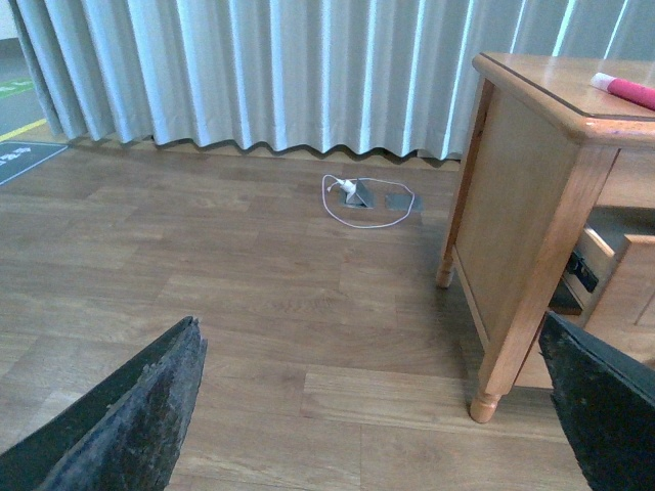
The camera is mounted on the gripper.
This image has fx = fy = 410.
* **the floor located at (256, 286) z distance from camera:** 3 feet
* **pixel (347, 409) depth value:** 2 feet
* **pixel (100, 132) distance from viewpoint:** 6 feet
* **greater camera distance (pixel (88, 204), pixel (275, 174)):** pixel (275, 174)
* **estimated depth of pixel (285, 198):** 5 feet
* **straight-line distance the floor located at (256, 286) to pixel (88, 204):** 2 feet
